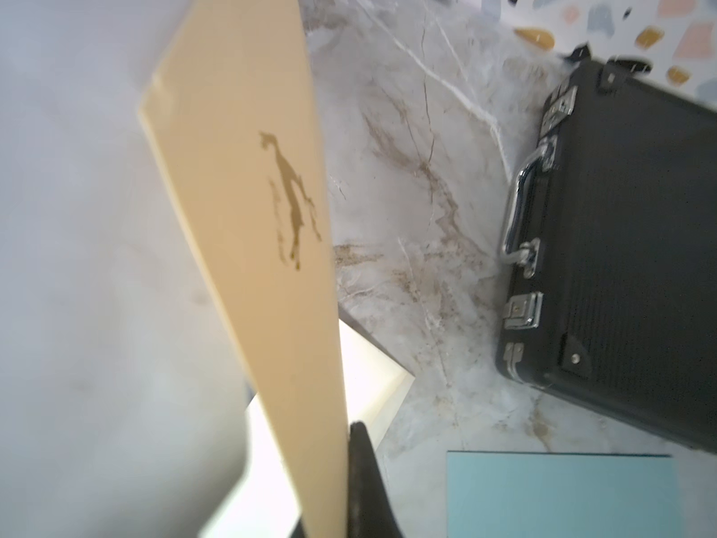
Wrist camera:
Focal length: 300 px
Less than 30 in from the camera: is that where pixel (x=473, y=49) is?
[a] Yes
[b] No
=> a
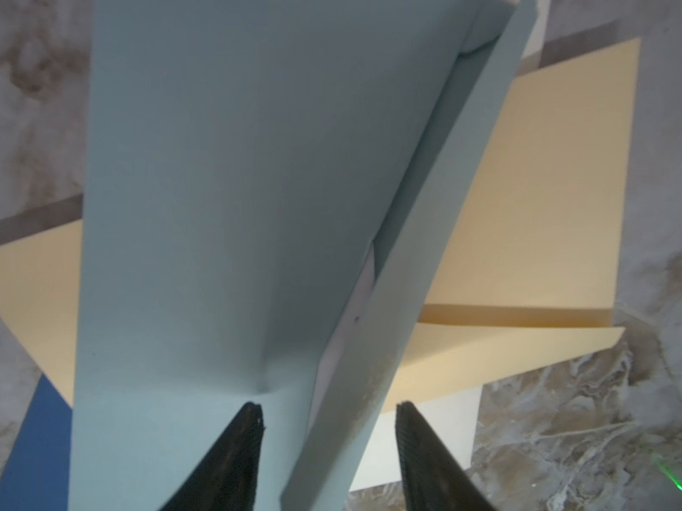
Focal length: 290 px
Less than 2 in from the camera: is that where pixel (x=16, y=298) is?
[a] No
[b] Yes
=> a
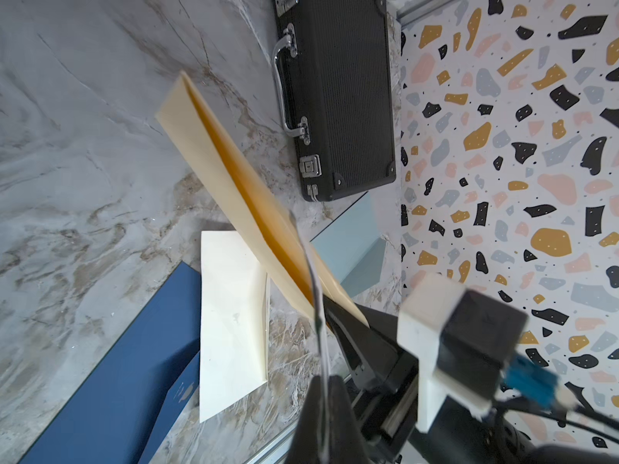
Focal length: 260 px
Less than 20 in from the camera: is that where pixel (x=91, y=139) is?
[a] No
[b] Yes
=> b
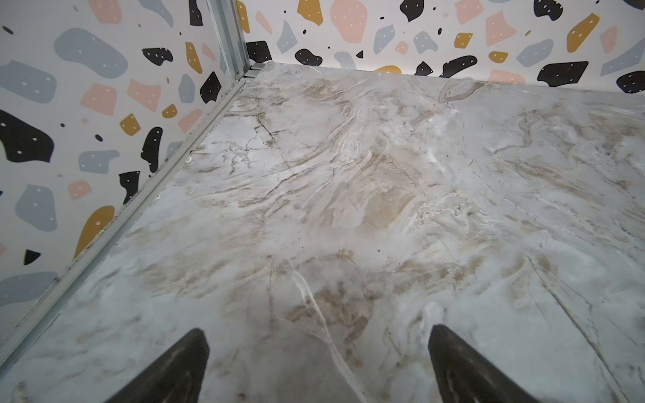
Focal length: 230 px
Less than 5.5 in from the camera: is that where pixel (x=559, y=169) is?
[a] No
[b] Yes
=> a
